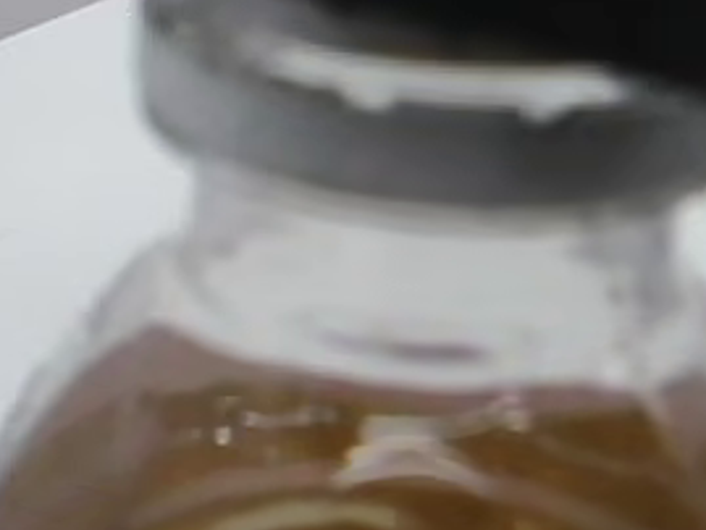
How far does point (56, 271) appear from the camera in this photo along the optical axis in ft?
1.462

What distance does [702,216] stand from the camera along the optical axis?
1.591ft

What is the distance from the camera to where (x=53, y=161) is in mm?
525

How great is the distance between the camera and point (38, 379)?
15.21 inches
